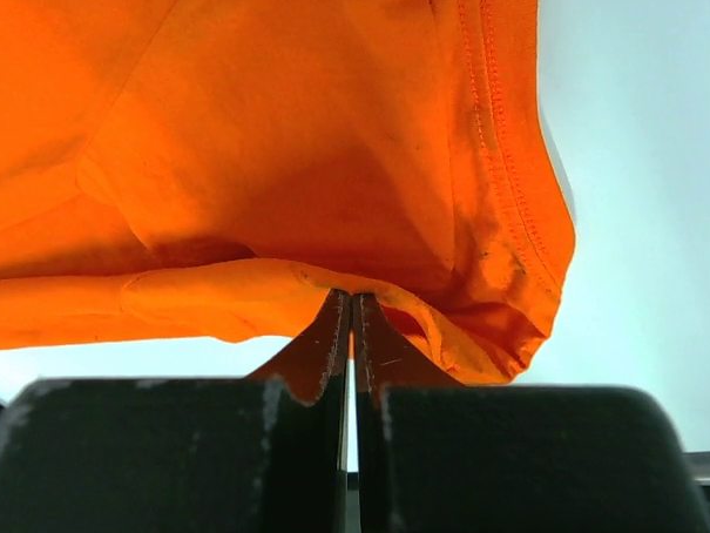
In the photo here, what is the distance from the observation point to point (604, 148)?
0.186 meters

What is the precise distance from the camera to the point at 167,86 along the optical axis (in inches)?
7.31

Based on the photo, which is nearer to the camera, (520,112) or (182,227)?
(520,112)

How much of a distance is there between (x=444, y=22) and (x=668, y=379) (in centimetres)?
25.2

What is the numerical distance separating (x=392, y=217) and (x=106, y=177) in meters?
0.143

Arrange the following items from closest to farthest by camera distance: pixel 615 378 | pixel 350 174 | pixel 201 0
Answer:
pixel 201 0 → pixel 350 174 → pixel 615 378

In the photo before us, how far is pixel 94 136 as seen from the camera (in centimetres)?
20.5

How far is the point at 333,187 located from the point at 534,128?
0.294ft

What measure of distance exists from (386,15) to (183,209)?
5.24 inches

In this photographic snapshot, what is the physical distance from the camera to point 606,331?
0.255m

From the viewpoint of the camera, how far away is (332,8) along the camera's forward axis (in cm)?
16.1

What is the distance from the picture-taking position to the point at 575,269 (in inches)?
9.04

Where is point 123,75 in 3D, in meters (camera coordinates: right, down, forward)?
(-0.101, -0.083, 0.187)

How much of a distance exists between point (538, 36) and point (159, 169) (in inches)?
6.86

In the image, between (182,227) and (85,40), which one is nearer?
(85,40)

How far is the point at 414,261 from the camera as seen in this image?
8.57 inches

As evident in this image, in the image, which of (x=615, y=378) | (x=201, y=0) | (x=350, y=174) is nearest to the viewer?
(x=201, y=0)

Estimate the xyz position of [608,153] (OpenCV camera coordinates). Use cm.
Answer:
(10.7, -4.8, 18.7)

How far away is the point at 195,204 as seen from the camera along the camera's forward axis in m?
0.221

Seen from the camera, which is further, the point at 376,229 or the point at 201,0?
the point at 376,229

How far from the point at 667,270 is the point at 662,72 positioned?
101 mm

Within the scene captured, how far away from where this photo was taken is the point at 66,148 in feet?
0.696

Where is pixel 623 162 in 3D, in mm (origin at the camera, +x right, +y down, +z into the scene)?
(115, -45, 189)
